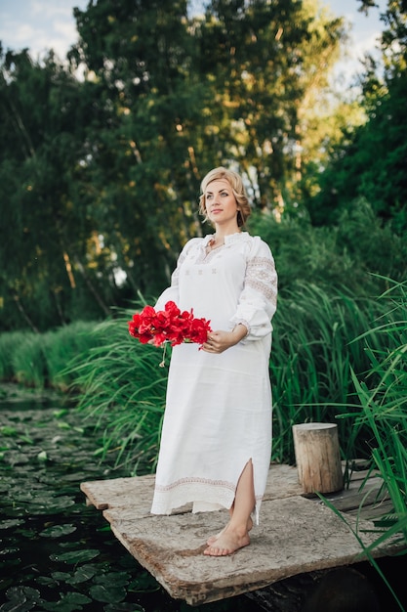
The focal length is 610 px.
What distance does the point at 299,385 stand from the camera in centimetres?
392

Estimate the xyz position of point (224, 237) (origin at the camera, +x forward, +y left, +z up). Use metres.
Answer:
(2.68, -0.09, 0.30)

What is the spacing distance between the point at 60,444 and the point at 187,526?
137 inches

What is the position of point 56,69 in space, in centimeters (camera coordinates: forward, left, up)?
(1925, 467, 747)

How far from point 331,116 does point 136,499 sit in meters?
17.7

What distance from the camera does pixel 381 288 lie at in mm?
6297

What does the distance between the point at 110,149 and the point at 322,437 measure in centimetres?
1720

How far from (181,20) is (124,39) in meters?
1.73

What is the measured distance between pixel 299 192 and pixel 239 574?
33.8ft

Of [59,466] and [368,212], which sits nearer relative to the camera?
[59,466]

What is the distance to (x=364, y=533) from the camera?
2539 mm

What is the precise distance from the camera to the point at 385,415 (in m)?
2.18

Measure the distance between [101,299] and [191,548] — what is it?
61.1ft

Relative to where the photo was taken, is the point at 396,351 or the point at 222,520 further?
the point at 222,520

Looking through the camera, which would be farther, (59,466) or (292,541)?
(59,466)

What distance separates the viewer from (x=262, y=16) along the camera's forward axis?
55.7 ft

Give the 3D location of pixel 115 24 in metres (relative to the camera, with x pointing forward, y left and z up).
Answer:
(17.25, 2.49, 7.96)

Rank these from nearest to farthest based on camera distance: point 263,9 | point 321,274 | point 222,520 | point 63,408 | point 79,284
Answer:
point 222,520 → point 321,274 → point 63,408 → point 263,9 → point 79,284

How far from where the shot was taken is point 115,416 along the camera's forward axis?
202 inches

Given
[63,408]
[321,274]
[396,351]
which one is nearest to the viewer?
[396,351]

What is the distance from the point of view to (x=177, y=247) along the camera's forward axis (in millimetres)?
18156

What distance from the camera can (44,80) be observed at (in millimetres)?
18656

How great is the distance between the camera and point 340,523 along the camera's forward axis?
269cm
